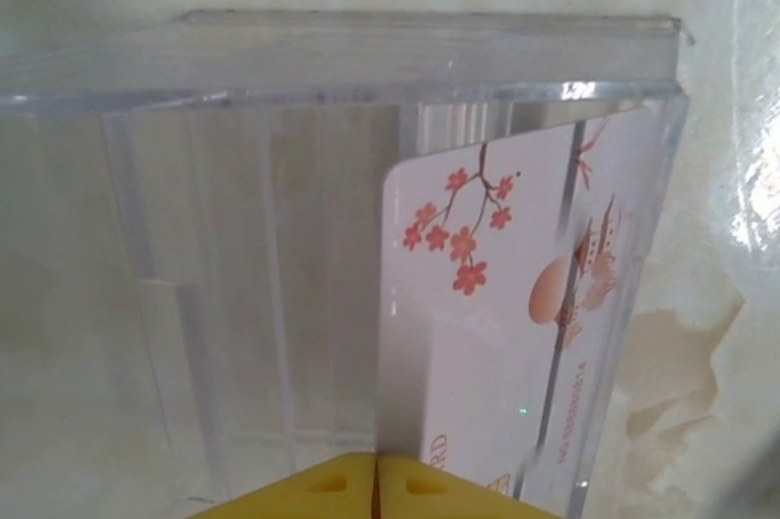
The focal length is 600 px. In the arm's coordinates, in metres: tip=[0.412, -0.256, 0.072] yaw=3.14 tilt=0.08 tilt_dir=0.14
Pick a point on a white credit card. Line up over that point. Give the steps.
White credit card: pixel (508, 245)
Where the gripper would land: (397, 306)
Gap right in the image ≈ 0.017 m
Gap up in the image ≈ 0.038 m
Image right, in the arm's axes = (cos(yaw), sin(yaw)) = (cos(3.14), sin(3.14)) = (-1.000, 0.002)
Image up, in the arm's axes = (-sin(yaw), cos(yaw)) = (-0.002, -1.000)
Move = gap right * image right + gap up * image up = 0.017 * (-1.000, 0.002) + 0.038 * (-0.002, -1.000) = (-0.017, -0.038) m
Target = tip + move = (0.412, -0.256) + (-0.017, -0.038) = (0.395, -0.294) m
Distance to move = sqrt((-0.017)^2 + (-0.038)^2) = 0.042 m
Already lined up (within 0.02 m)? 0.042 >= 0.02, so no
